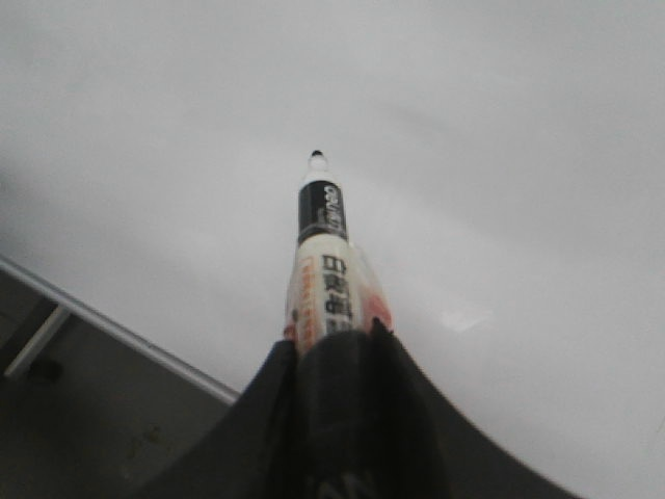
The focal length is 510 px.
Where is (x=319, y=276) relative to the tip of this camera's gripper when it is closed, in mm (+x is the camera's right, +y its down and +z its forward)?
(-5, -22, 11)

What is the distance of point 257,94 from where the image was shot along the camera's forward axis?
30.6 centimetres

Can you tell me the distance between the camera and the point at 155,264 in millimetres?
415

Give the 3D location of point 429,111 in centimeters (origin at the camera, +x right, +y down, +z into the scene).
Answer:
(5.1, -6.4, 26.3)

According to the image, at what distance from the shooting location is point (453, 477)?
0.06 meters

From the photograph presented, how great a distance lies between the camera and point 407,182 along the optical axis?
0.923 feet

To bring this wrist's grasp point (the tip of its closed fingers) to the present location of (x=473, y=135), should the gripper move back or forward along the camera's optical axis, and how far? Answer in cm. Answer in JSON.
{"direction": "forward", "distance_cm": 14.1}

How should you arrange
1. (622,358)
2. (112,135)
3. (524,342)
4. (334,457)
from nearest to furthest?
(334,457) < (622,358) < (524,342) < (112,135)

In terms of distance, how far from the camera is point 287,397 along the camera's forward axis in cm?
8.8

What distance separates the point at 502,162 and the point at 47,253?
41.7cm

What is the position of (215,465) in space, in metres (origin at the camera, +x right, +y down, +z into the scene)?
(-0.015, 0.030, 0.069)

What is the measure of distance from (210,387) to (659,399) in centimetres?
32.5

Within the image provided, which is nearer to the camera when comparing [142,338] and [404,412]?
[404,412]

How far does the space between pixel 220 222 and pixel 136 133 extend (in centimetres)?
8.7

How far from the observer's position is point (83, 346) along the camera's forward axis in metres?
1.16

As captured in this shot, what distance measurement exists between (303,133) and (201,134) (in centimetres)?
7.9

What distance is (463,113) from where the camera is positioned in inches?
10.09

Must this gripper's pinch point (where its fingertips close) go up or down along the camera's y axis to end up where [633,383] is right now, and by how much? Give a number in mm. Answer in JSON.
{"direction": "down", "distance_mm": 43}

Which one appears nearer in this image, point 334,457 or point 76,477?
point 334,457

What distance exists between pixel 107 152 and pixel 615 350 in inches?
14.09

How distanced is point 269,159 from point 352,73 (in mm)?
78

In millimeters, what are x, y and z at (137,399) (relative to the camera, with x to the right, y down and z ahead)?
(-404, 342, 1088)

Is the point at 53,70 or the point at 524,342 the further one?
the point at 53,70

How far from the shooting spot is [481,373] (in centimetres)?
30.6

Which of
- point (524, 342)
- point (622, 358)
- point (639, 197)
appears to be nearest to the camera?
point (639, 197)

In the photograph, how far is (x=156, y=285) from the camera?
42.5 cm

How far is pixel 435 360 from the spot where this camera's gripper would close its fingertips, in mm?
216
